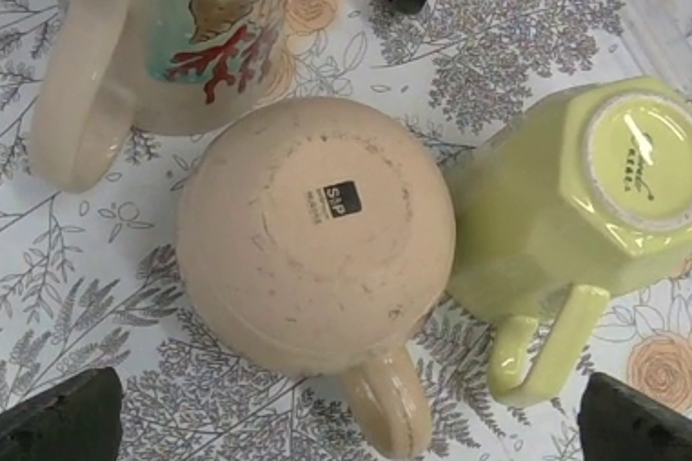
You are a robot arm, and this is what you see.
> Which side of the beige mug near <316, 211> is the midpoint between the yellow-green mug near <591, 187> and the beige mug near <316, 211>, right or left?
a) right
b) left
a) right
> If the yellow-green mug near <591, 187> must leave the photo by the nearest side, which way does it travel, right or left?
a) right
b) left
a) right
